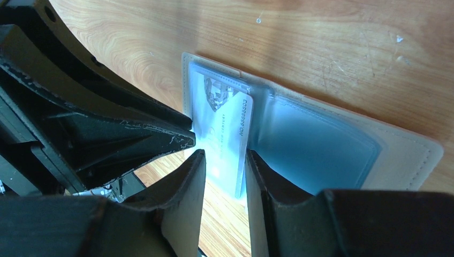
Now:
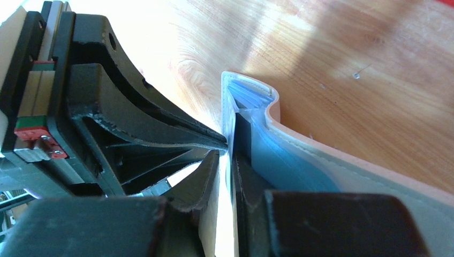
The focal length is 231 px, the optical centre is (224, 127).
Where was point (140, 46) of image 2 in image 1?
hidden
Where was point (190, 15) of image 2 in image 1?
[143, 26]
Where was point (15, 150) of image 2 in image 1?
out of view
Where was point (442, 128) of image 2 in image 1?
[318, 34]
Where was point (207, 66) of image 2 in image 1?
[163, 63]
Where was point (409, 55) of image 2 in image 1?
out of view
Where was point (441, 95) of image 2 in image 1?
[308, 10]
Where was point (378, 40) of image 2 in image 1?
out of view
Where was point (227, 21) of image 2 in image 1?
[169, 19]
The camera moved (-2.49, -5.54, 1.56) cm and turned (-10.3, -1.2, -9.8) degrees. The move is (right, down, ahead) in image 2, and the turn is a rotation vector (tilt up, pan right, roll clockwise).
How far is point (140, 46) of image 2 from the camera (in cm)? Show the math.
In image 1: hidden, so can't triangulate
Estimated depth ≈ 26.8 cm
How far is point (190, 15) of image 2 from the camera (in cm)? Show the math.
In image 1: (143, 26)
Lens distortion: small
With the camera's turn undone = (143, 26) rotated by (10.3, 1.2, 9.8) degrees = (164, -41)
Parallax in y = -41 - 15 = -56 px
Pixels from centre = -41 - 127 = -168 px
Depth = (focal length · move down - pixels from centre · move ahead) / parallax = (231 · (-5.54) - (-168) · 1.56) / (-56) = (-1279.74 - (-262.08)) / (-56) = -1017.66 / (-56) = 18.2 cm
